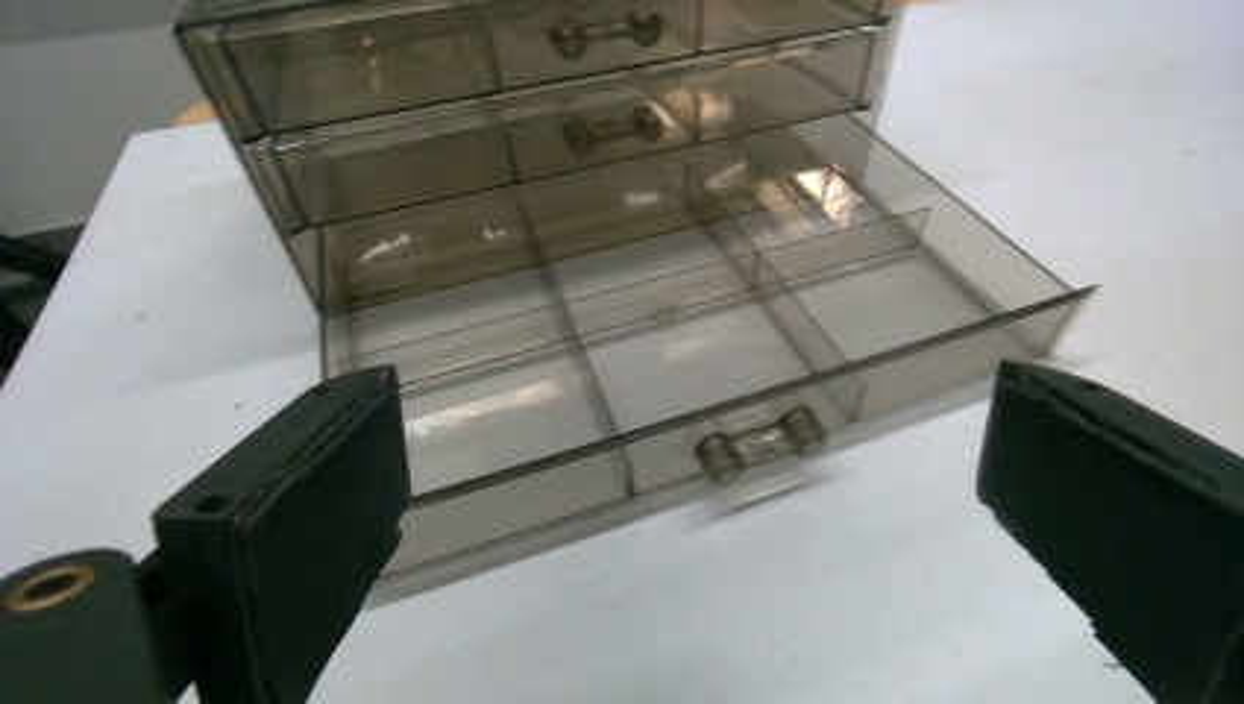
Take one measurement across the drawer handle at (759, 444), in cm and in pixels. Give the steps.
Actual size ≈ 3.4 cm
Opposite edges: (702, 465), (819, 424)
Apparent size = √((819 − 702)² + (465 − 424)²) = 124 px
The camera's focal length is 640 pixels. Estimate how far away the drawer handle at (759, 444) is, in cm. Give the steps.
Distance = focal length × actual size / apparent size = 640 × 3.4 / 124 = 17.5 cm
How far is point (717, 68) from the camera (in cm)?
22.6
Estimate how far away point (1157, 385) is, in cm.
20.1
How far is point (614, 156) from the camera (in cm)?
23.3
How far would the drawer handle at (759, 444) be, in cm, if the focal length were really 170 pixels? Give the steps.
Distance = focal length × actual size / apparent size = 170 × 3.4 / 124 = 4.7 cm
